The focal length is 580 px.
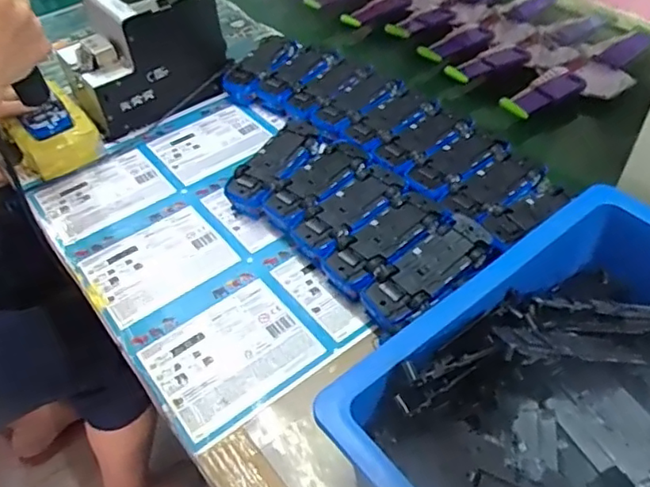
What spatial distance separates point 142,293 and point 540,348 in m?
0.379

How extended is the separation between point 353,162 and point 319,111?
11.6 cm

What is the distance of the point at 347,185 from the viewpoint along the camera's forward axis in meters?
0.609

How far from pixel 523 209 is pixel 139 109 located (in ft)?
1.624

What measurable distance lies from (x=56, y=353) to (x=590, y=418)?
68.8 cm

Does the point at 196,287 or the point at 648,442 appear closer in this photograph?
the point at 648,442

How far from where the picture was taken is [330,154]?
25.55 inches

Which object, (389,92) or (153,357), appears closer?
(153,357)

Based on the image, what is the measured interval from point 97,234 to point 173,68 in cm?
24.5

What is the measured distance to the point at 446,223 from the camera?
0.555 m

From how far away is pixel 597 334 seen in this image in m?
0.410

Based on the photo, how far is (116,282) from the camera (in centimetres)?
59.0

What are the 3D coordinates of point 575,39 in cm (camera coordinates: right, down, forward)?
(36.1, -29.3, 82.9)

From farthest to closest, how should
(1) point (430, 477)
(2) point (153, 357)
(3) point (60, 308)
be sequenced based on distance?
(3) point (60, 308) > (2) point (153, 357) > (1) point (430, 477)

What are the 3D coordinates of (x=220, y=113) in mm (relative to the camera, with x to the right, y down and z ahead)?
(-143, -178, 788)

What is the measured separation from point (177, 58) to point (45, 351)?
432 mm

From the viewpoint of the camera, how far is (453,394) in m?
0.409

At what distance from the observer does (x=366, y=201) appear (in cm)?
59.2

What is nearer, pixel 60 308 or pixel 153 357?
pixel 153 357

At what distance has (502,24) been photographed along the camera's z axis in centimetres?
88.5

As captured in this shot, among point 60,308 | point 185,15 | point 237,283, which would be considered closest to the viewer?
point 237,283

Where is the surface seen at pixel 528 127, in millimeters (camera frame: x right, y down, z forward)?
(267, -154, 760)

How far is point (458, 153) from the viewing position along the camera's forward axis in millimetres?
638
